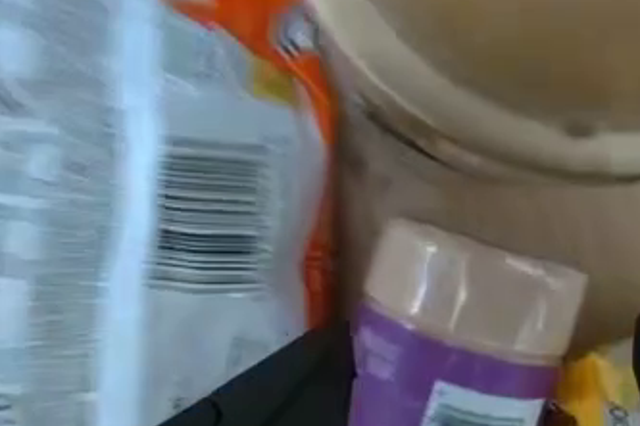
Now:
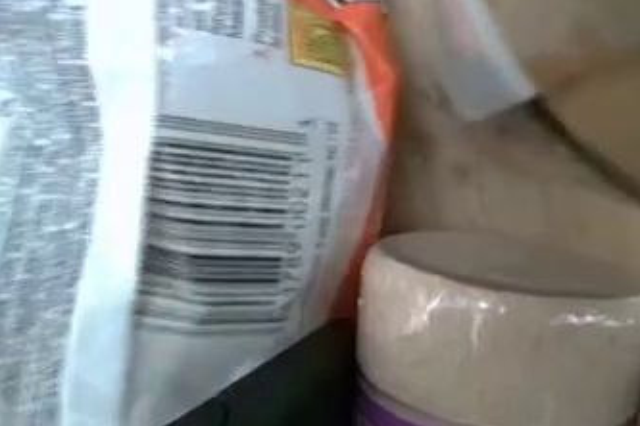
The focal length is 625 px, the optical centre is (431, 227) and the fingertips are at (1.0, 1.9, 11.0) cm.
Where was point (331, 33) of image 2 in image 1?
[282, 76]
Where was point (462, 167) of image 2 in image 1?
[385, 177]
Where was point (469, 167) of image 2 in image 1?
[391, 177]
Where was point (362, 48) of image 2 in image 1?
[307, 87]
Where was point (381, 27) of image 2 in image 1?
[320, 73]
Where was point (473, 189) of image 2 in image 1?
[396, 191]
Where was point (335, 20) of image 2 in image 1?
[286, 67]
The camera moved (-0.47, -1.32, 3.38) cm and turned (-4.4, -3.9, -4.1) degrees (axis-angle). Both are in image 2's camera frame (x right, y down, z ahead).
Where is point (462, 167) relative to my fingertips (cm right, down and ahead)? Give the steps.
Match in image 1: (385, 177)
Lens distortion: small
Corrected for the turn = (385, 177) rotated by (4.4, 3.9, 4.1) degrees = (433, 127)
Parallax in y = 127 - 167 = -40 px
Pixels from centre = 127 - 227 = -100 px
Depth = (focal length * move down - pixels from centre * move ahead) / parallax = (625 * (-1.32) - (-100) * 3.38) / (-40) = (-825 - (-338)) / (-40) = -487 / (-40) = 12.2 cm
Right of the camera = (x - centre x) * depth / focal length = (462 - 431) * 12.2 / 625 = 0.6 cm
Down from the camera = (y - centre y) * depth / focal length = (167 - 227) * 12.2 / 625 = -1.2 cm
From the fingertips = (right, down, depth) - fingertips = (0.6, -1.2, 12.2) - (1.0, 1.9, 11.0) = (-0.4, -3.1, 1.2) cm
Is that point where the fingertips would close? no
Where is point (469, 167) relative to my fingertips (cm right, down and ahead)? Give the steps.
Match in image 1: (391, 177)
Lens distortion: small
Corrected for the turn = (391, 177) rotated by (4.4, 3.9, 4.1) degrees = (439, 127)
Parallax in y = 127 - 167 = -40 px
Pixels from centre = 127 - 227 = -100 px
Depth = (focal length * move down - pixels from centre * move ahead) / parallax = (625 * (-1.32) - (-100) * 3.38) / (-40) = (-825 - (-338)) / (-40) = -487 / (-40) = 12.2 cm
Right of the camera = (x - centre x) * depth / focal length = (469 - 431) * 12.2 / 625 = 0.7 cm
Down from the camera = (y - centre y) * depth / focal length = (167 - 227) * 12.2 / 625 = -1.2 cm
From the fingertips = (right, down, depth) - fingertips = (0.7, -1.2, 12.2) - (1.0, 1.9, 11.0) = (-0.3, -3.1, 1.2) cm
Is that point where the fingertips would close? no
